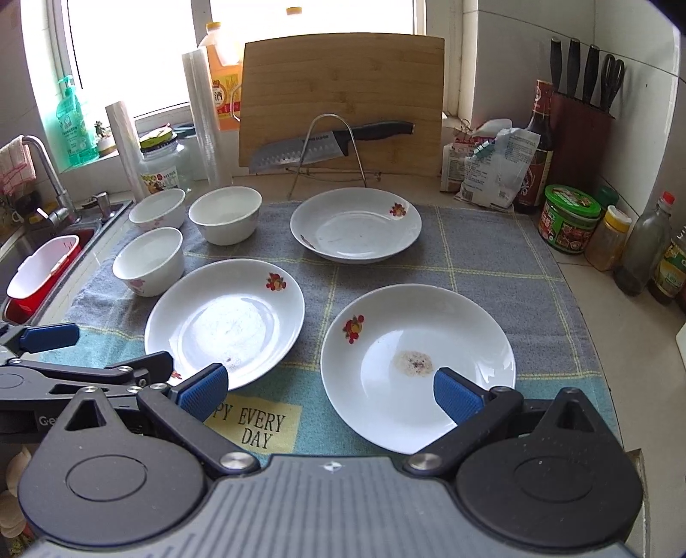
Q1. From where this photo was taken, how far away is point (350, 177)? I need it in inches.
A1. I'd estimate 22.6 in.

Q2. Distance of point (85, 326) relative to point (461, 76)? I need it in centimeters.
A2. About 80.2 cm apart.

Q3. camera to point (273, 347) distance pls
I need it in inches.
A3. 12.3 in.

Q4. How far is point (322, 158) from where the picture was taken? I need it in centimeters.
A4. I'd estimate 49.4 cm.

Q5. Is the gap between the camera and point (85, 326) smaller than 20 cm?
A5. no

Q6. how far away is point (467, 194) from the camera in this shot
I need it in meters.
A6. 0.497 m or so.

